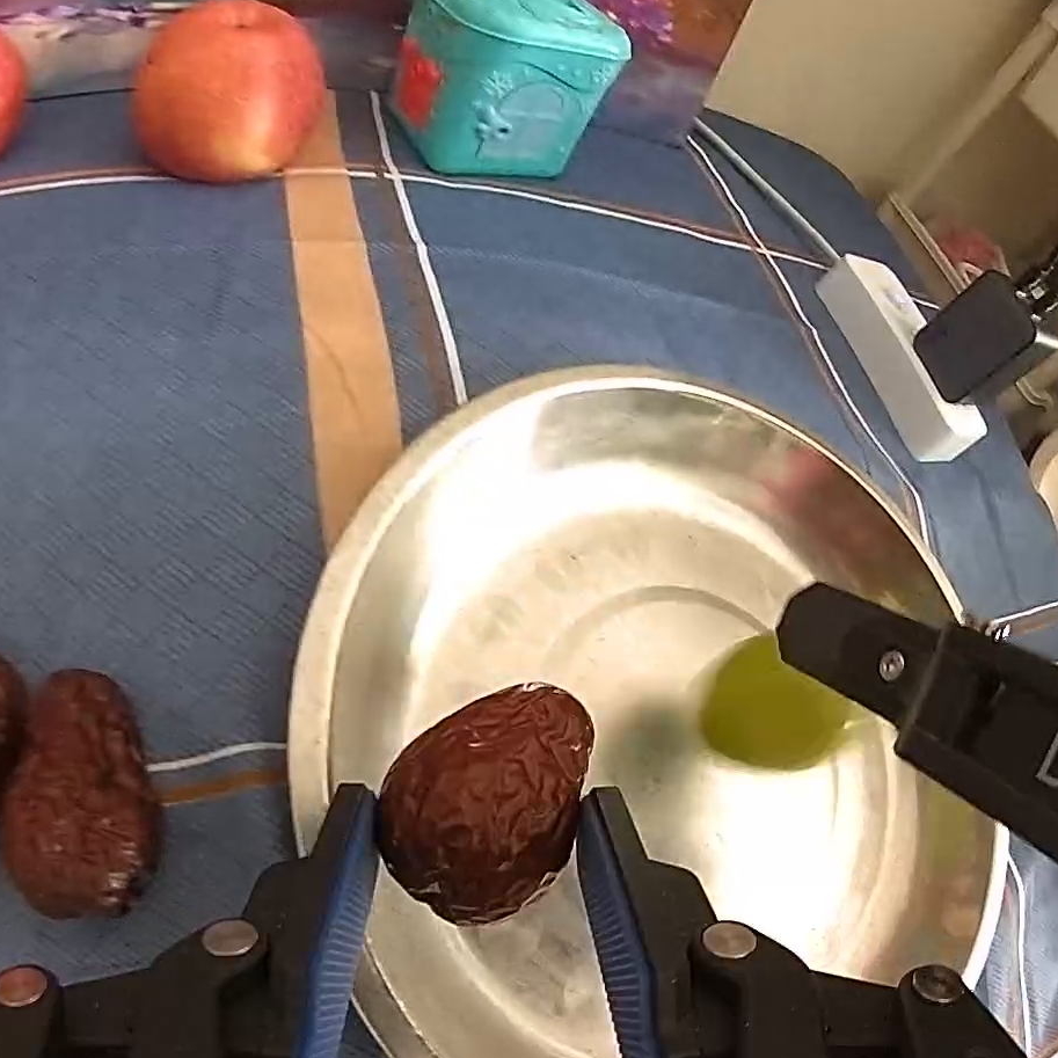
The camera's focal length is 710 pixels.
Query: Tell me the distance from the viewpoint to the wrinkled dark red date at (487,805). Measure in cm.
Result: 10.8 centimeters.
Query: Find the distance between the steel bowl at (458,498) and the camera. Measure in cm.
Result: 17.9 centimeters.
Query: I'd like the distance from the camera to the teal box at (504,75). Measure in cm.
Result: 21.7 centimeters.
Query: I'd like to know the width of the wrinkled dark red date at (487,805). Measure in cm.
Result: 4.4 centimeters.
